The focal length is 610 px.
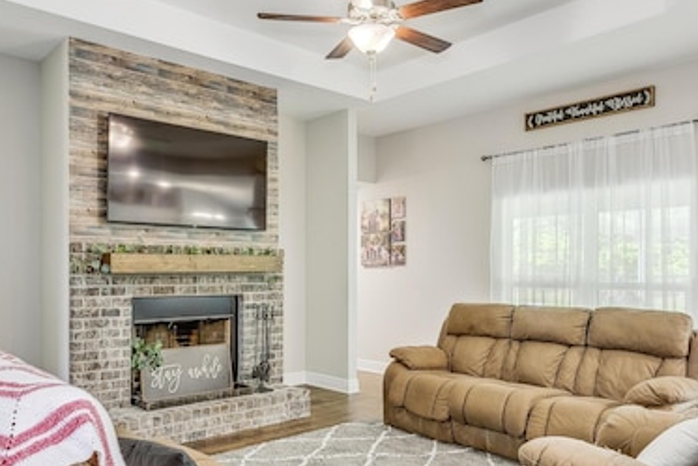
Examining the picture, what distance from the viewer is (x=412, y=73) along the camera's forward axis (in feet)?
18.1

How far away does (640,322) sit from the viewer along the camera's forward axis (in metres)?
3.94

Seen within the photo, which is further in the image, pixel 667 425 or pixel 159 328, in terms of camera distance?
pixel 159 328

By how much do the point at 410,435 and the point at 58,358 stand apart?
2.60m

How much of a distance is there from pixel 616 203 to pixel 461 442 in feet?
7.99

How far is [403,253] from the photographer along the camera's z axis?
6.95m

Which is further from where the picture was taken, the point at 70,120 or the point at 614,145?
the point at 614,145

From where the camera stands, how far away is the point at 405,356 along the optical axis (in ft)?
15.1

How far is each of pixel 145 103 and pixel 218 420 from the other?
246 cm

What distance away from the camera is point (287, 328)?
20.7 feet

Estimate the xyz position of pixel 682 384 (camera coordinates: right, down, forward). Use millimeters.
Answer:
(1836, 839, 3303)

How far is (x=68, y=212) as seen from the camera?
4.28 metres

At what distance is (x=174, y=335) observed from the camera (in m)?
4.84

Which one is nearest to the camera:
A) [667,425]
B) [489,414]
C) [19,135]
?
[667,425]

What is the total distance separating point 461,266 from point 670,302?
2099mm

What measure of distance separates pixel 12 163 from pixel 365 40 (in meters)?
2.92

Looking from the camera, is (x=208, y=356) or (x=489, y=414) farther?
(x=208, y=356)

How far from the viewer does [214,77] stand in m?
5.13

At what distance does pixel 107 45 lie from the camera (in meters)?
4.46

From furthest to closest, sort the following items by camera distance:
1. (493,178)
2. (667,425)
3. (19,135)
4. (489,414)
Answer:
(493,178)
(19,135)
(489,414)
(667,425)

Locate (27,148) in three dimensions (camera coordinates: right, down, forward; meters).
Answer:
(-2.47, -0.64, 4.69)

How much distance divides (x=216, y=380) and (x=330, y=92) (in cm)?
273

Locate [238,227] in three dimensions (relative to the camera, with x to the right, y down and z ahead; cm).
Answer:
(-95, -4, 520)
